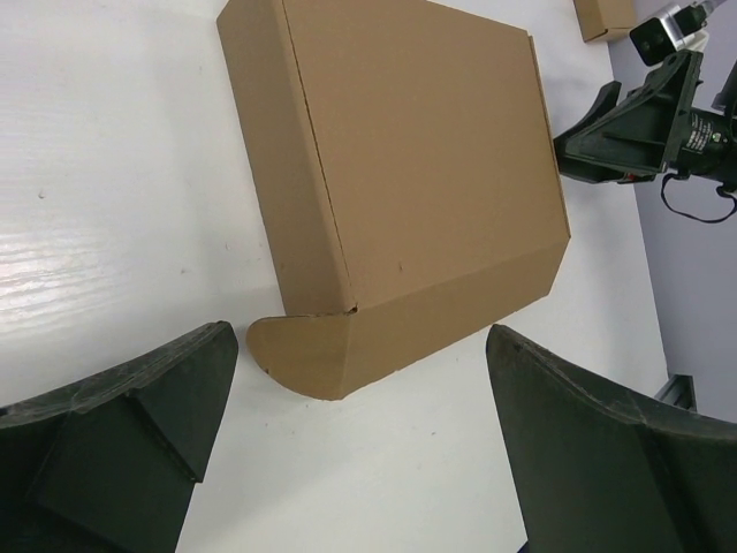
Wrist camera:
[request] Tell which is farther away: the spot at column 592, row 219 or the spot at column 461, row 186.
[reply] spot at column 592, row 219
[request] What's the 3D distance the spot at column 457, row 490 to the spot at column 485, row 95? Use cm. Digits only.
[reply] 30.2
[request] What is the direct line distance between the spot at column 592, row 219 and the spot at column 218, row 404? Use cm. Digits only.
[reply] 55.8
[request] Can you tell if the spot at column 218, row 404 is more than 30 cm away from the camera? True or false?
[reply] false
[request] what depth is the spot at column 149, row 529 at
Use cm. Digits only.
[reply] 9.5
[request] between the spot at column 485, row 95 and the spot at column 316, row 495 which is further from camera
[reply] spot at column 485, row 95
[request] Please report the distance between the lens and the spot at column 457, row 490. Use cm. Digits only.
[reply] 35.4
